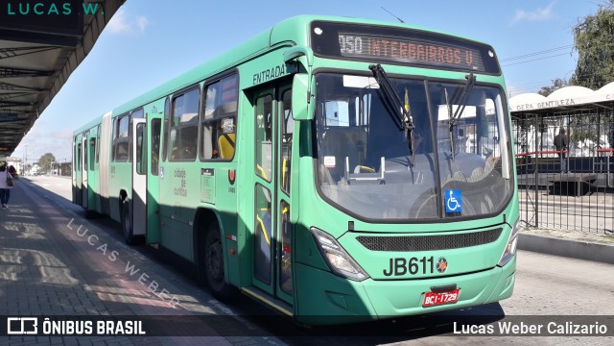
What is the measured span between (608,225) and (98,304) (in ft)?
34.8

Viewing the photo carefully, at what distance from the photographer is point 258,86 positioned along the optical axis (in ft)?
18.1

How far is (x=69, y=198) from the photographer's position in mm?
27344

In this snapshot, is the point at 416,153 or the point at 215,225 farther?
the point at 215,225

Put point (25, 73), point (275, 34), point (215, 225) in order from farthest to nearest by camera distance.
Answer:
point (25, 73) > point (215, 225) > point (275, 34)

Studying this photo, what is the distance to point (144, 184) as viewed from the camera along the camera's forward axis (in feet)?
31.9

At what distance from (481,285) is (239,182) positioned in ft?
8.97

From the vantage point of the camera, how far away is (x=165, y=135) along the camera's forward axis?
8.56 meters

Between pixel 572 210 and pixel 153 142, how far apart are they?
1104 cm

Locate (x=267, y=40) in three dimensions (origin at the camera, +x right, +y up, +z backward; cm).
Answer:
(-42, 140, -538)

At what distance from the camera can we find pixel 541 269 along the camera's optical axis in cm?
838

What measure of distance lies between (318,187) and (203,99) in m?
3.18

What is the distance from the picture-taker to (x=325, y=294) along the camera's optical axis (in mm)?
4371

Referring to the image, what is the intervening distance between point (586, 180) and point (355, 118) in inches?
562

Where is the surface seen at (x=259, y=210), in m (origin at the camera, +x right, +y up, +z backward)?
(-0.52, -0.41, -5.50)

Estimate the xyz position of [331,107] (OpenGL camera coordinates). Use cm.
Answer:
(22, 60, -459)

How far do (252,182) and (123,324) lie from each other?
2.11m

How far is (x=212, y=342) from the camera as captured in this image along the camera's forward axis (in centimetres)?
502

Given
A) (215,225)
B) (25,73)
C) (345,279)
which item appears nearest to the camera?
(345,279)

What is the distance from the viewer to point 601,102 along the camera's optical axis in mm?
13102

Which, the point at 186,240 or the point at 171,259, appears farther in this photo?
the point at 171,259

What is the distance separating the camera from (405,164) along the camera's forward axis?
464 cm

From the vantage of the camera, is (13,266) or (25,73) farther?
(25,73)
